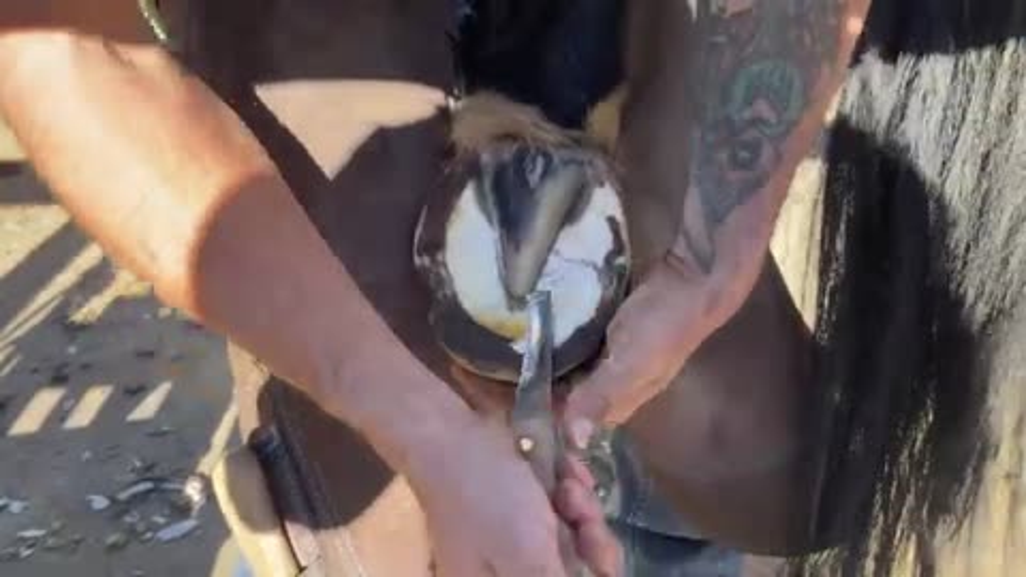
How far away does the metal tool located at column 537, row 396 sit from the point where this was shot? 2.0 meters
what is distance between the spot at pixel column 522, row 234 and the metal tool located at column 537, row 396 0.1 meters
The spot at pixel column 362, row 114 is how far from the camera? 2.1 meters
